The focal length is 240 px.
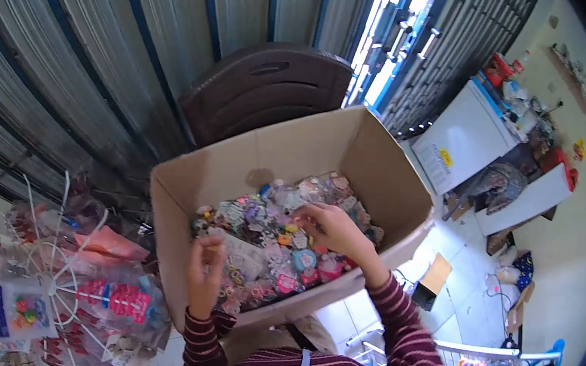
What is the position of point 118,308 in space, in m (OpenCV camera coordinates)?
(-0.235, 0.175, 0.223)

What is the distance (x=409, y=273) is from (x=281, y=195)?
1.140m

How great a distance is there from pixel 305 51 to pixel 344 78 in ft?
0.402

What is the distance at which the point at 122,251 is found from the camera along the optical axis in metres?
0.307

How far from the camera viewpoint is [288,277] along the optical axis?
22.67 inches

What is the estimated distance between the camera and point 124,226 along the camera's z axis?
864 mm

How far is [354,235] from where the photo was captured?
335 mm

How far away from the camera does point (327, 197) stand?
74.9cm

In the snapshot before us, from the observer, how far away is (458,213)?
1.577 metres

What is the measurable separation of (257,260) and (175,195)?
0.277 meters

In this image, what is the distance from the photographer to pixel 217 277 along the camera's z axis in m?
0.286

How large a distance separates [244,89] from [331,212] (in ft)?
1.064

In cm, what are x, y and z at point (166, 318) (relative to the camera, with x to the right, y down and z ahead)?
(-21.0, 23.3, 30.9)

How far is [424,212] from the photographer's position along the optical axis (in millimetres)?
1545

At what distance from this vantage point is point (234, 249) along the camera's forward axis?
61.1 cm

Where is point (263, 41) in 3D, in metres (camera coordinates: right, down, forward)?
(-0.065, -0.370, 0.529)
